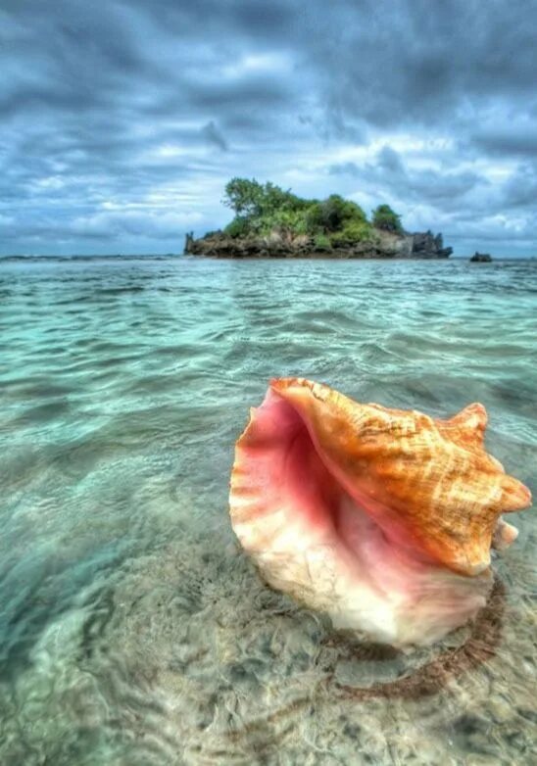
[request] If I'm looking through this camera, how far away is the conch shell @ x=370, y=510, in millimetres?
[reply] 426 millimetres
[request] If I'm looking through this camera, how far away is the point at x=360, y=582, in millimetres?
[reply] 426 millimetres
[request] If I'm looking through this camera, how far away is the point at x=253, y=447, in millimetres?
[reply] 432 millimetres
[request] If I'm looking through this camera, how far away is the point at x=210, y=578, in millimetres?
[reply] 438 millimetres
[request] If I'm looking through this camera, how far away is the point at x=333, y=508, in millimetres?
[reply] 435 millimetres
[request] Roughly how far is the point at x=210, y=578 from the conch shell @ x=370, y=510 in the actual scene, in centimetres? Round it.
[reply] 12 centimetres
